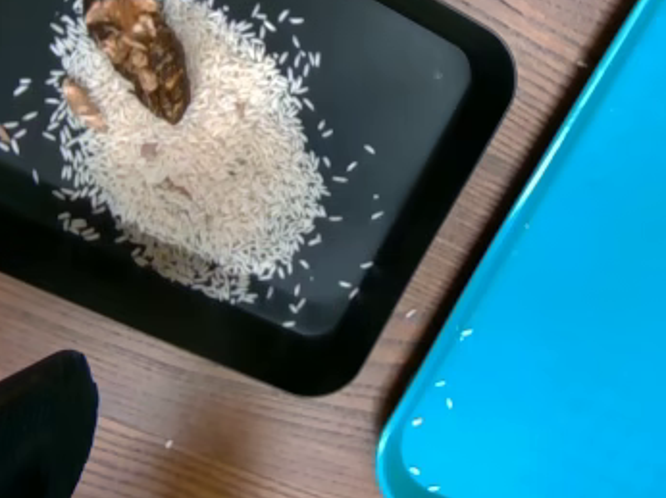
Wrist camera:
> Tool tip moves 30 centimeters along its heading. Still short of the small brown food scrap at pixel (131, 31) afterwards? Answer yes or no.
no
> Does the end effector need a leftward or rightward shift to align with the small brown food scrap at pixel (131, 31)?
left
